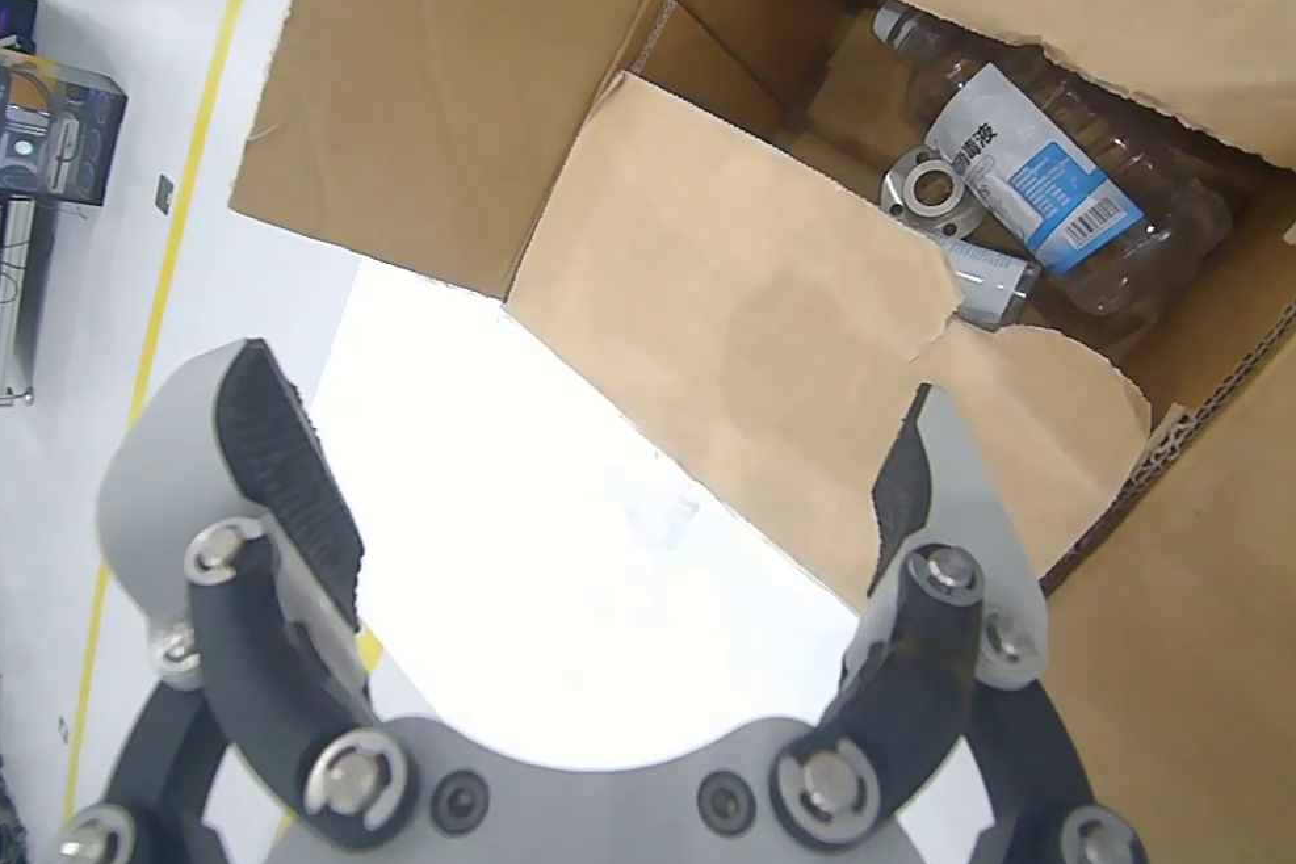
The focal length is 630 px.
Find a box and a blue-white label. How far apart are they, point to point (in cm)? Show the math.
Box: at (1258, 626), depth ≈ 15.5 cm
Blue-white label: at (1024, 168), depth ≈ 27.3 cm
Difference across the image ≈ 15.7 cm
Depth difference = 27.3 - 15.5 = 11.8 cm
Total distance = √(difference across the image² + depth difference²) = √(15.7² + 11.8²) = 19.6 cm
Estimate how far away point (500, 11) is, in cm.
24.5
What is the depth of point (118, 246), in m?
2.276
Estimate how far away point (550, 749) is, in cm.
50.0
